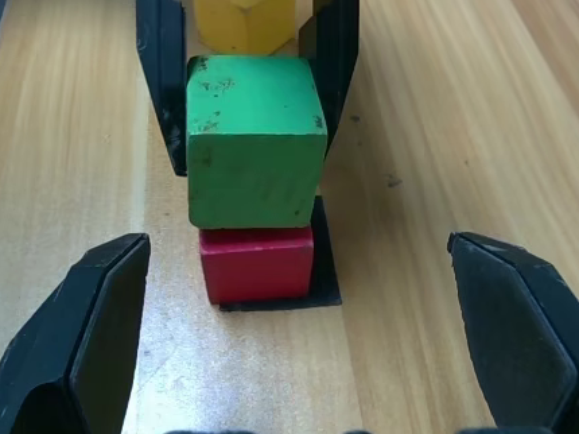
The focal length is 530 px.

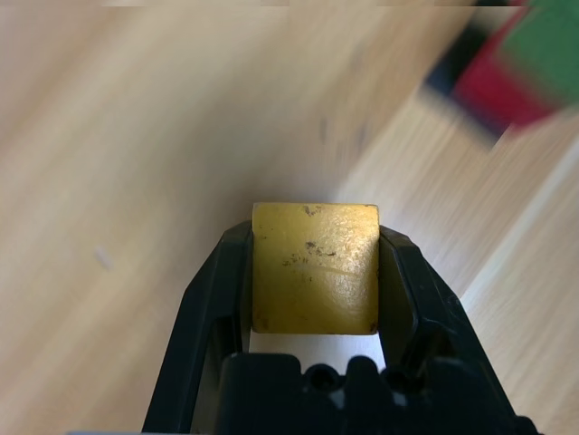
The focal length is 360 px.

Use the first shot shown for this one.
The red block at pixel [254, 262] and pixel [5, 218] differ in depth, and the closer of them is the red block at pixel [254, 262].
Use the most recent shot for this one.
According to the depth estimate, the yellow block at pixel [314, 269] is 4.2 inches from the camera.
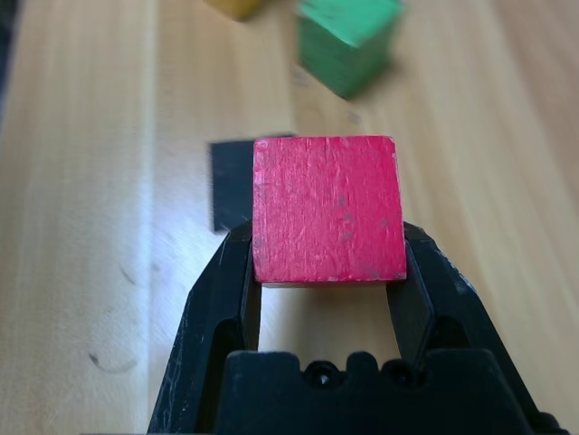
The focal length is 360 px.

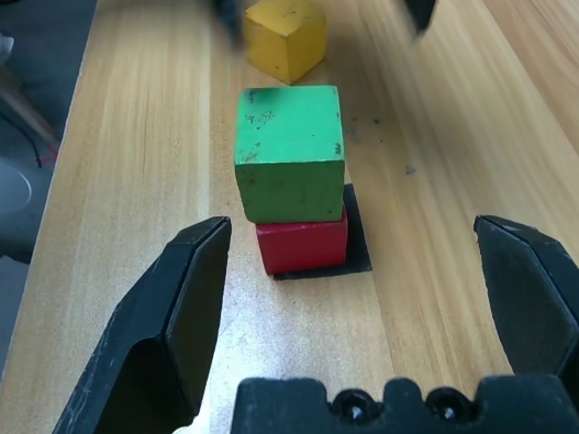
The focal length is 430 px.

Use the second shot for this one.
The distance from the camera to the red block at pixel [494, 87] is 5.9 inches.
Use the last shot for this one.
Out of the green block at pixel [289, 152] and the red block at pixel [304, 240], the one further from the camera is the red block.
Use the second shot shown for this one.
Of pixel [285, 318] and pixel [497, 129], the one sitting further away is pixel [497, 129].
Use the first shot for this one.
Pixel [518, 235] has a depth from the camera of 9.2 inches.
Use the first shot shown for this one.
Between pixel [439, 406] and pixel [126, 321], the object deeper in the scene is pixel [439, 406].
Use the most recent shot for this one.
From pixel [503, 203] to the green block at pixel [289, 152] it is 5.4 inches.
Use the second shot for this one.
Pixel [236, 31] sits 6.6 inches from the camera.
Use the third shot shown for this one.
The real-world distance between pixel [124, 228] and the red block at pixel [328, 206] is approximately 4.9 inches.
